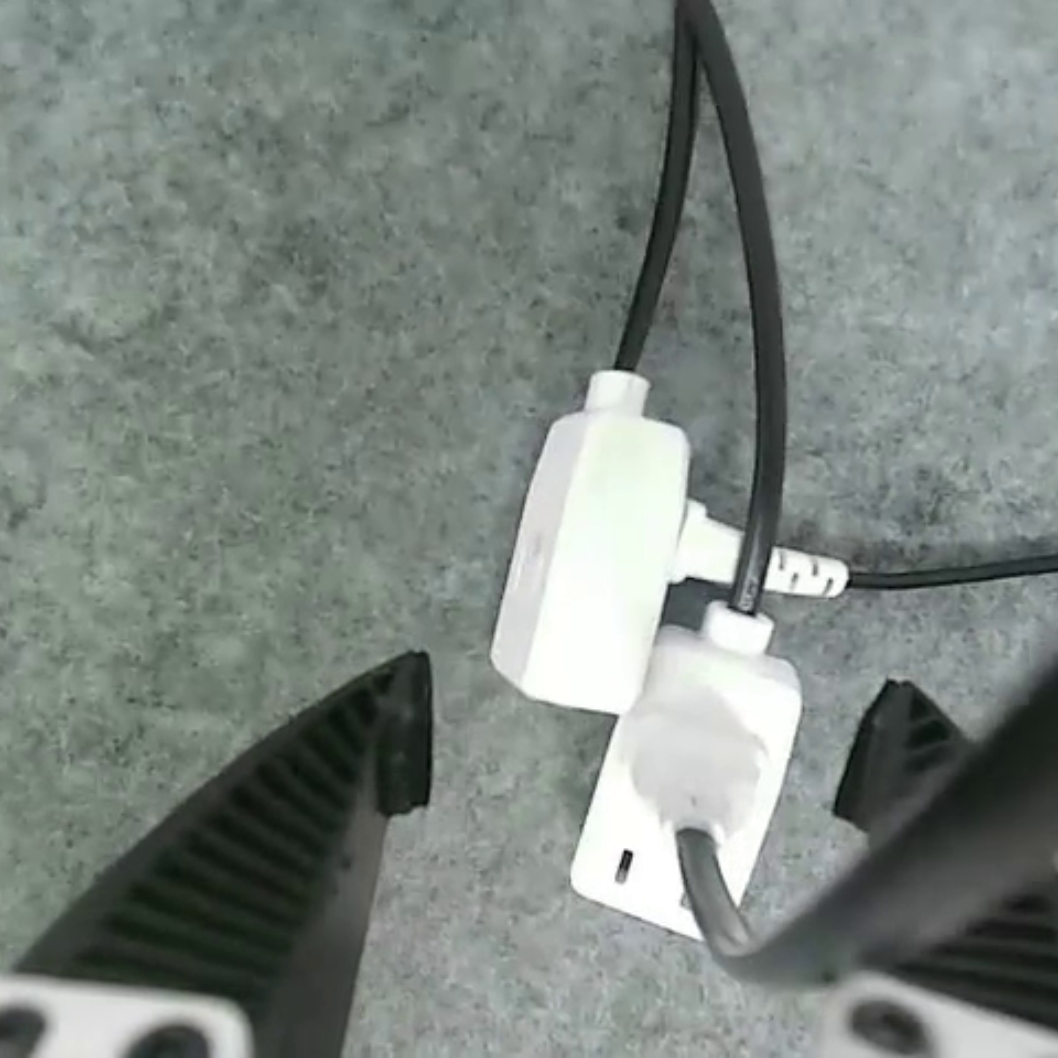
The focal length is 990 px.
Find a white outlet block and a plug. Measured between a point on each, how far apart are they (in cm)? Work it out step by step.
White outlet block: pixel (624, 869), depth ≈ 18.2 cm
Plug: pixel (699, 750), depth ≈ 17.4 cm
Offset in the image plane ≈ 2.6 cm
Depth offset = 18.2 - 17.4 = 0.8 cm
Distance = √(offset in the image plane² + depth offset²) = √(2.6² + 0.8²) = 2.7 cm
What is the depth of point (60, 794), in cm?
18.8
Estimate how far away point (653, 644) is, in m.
0.177
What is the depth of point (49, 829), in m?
0.188
